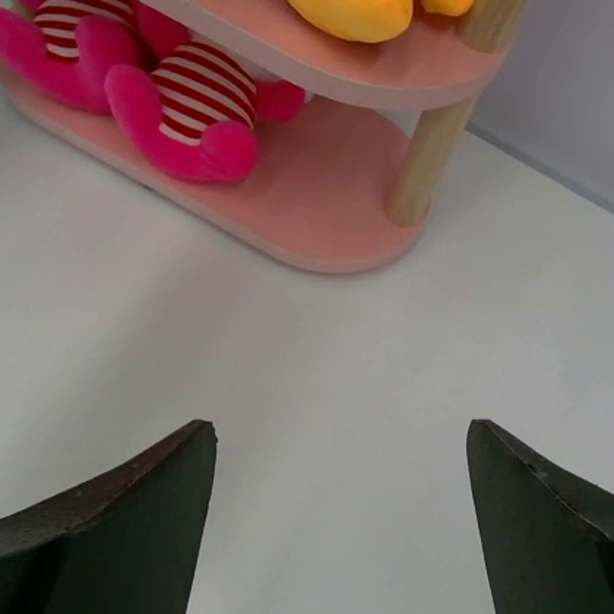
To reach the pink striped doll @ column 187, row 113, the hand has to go left.
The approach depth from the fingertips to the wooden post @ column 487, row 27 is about 25.2cm.
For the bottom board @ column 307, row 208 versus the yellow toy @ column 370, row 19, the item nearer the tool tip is the yellow toy.
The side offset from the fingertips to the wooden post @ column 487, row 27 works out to 7.6cm right.
